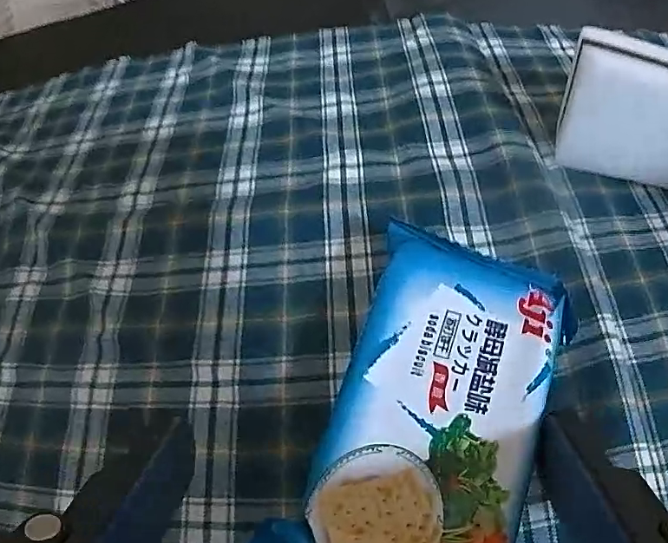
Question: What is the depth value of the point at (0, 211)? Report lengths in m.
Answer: 0.193 meters

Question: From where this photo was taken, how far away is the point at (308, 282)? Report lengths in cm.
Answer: 16.0 centimeters

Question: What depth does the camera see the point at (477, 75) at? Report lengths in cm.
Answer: 20.6 centimeters

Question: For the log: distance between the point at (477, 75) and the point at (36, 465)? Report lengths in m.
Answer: 0.213 meters

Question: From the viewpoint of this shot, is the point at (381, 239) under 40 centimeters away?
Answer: Yes

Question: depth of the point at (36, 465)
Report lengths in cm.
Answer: 13.0 centimeters

